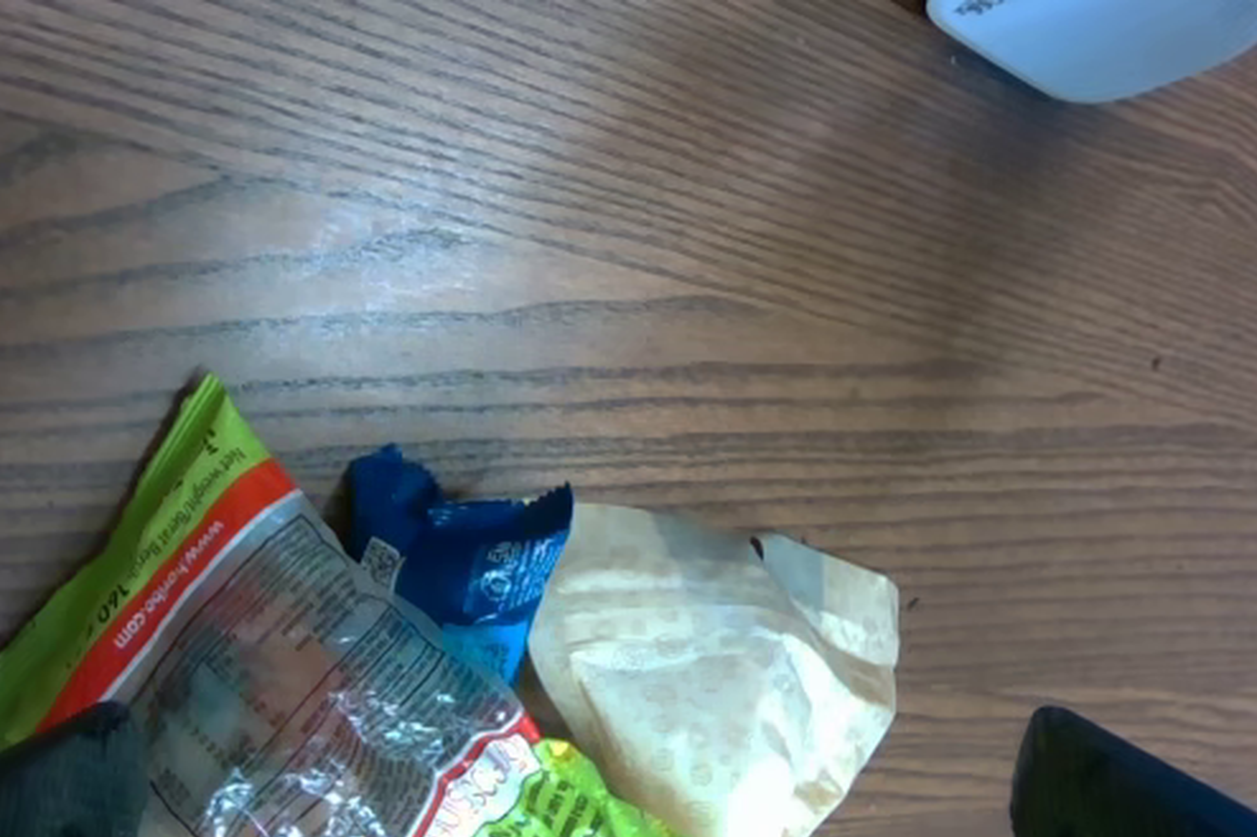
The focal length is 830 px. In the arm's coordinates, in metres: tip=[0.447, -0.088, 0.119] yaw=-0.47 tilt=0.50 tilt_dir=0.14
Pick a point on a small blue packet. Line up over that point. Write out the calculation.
Small blue packet: at (459, 555)
Where the gripper would land: (377, 535)
Offset right in the picture ≈ 0.015 m
Offset up in the picture ≈ -0.003 m
Picture right, in the arm's axes = (cos(yaw), sin(yaw)) = (cos(-0.47), sin(-0.47)) = (0.892, -0.453)
Picture up, in the arm's axes = (-sin(yaw), cos(yaw)) = (0.453, 0.892)
Move = offset right × picture right + offset up × picture up = 0.015 × (0.892, -0.453) + (-0.003) × (0.453, 0.892) = (0.012, -0.009) m
Target = tip + move = (0.447, -0.088) + (0.012, -0.009) = (0.459, -0.097) m
Distance to move = √(0.012² + (-0.009)²) = 0.015 m
Lined up to begin with (within 0.02 m)? 0.015 < 0.02, so yes
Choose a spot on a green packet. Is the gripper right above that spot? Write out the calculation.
Green packet: at (365, 789)
Where the gripper would land: (377, 535)
Offset right in the picture ≈ -0.011 m
Offset up in the picture ≈ -0.043 m
Picture right, in the arm's axes = (cos(yaw), sin(yaw)) = (cos(-0.47), sin(-0.47)) = (0.892, -0.453)
Picture up, in the arm's axes = (-sin(yaw), cos(yaw)) = (0.453, 0.892)
Move = offset right × picture right + offset up × picture up = -0.011 × (0.892, -0.453) + (-0.043) × (0.453, 0.892) = (-0.029, -0.033) m
Target = tip + move = (0.447, -0.088) + (-0.029, -0.033) = (0.418, -0.121) m
Distance to move = √((-0.029)² + (-0.033)²) = 0.044 m
Lined up (within 0.02 m)? 0.044 ≥ 0.02, so no
